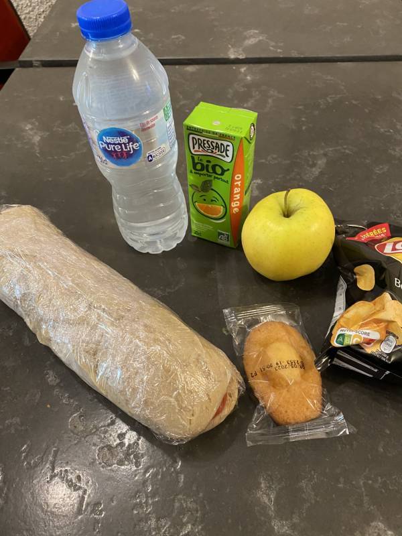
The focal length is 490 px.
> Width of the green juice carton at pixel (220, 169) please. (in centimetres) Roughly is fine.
5
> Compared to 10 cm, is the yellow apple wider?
no
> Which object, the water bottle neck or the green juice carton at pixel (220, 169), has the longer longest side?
green juice carton
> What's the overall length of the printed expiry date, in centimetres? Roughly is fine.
4
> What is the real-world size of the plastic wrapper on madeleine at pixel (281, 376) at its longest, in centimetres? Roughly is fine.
11
